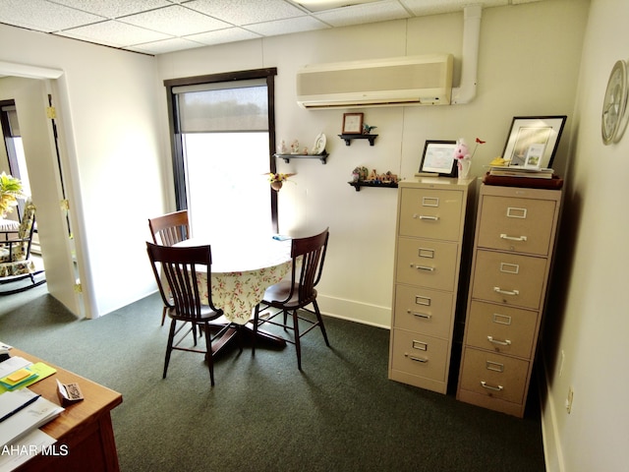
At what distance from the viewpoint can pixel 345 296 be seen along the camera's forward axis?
3.31 meters

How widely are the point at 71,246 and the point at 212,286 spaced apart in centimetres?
175

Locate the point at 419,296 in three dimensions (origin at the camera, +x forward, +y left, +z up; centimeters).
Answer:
(230, -65, -37)

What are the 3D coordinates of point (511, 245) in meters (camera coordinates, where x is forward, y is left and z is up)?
(1.98, -1.04, -0.05)

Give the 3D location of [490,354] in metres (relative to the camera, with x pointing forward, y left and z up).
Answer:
(2.16, -1.02, -0.68)

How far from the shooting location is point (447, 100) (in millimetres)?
2512

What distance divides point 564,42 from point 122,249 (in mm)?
3843

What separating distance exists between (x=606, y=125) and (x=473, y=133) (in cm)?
105

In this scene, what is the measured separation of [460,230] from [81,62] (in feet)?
10.6

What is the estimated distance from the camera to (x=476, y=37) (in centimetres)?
239

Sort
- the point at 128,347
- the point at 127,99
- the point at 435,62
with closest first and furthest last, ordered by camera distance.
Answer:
1. the point at 435,62
2. the point at 128,347
3. the point at 127,99

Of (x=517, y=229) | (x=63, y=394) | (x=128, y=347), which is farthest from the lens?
(x=128, y=347)

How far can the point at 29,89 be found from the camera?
10.4 ft

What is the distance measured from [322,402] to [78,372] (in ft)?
5.64

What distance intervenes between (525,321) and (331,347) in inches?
53.9

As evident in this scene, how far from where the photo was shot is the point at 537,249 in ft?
6.33

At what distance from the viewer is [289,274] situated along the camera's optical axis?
3.34 metres

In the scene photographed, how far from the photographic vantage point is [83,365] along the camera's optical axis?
267 cm

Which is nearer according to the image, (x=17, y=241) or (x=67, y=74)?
(x=67, y=74)

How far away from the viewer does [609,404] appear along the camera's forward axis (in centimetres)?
118

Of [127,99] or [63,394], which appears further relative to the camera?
[127,99]

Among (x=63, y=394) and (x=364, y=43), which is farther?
(x=364, y=43)

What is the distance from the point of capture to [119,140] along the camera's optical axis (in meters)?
3.45
